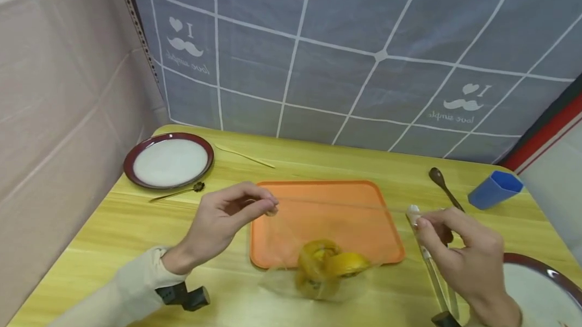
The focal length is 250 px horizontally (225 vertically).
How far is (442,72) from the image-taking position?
1.688 feet

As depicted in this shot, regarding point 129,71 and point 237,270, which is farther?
point 129,71

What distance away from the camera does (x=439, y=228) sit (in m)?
0.308

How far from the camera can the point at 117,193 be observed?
1.781ft

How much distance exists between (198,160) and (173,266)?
0.360 metres

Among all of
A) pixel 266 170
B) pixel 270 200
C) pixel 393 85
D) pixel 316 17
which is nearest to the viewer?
pixel 270 200

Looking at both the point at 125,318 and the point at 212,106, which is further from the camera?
the point at 212,106

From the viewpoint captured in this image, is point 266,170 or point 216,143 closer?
point 266,170

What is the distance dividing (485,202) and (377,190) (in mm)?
229

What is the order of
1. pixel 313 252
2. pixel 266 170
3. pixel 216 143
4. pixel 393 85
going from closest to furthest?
1. pixel 313 252
2. pixel 393 85
3. pixel 266 170
4. pixel 216 143

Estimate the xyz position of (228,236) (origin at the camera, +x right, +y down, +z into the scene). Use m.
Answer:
(-0.069, 0.090, 0.276)

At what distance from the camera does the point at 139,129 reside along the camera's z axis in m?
0.735

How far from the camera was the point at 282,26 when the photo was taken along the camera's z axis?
460 mm

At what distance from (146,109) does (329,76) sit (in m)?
0.576

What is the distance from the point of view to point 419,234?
0.944ft

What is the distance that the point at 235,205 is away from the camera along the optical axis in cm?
31.3

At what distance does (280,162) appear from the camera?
2.083 ft

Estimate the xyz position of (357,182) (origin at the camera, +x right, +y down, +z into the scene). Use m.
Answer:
(0.159, 0.050, 0.610)

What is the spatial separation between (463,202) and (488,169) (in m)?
0.164

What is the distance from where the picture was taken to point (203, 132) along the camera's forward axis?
706 millimetres

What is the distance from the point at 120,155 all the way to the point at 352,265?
1.975 feet

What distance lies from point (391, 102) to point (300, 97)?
0.662 feet

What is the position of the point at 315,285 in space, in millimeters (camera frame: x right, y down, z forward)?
(40, 221, 408)
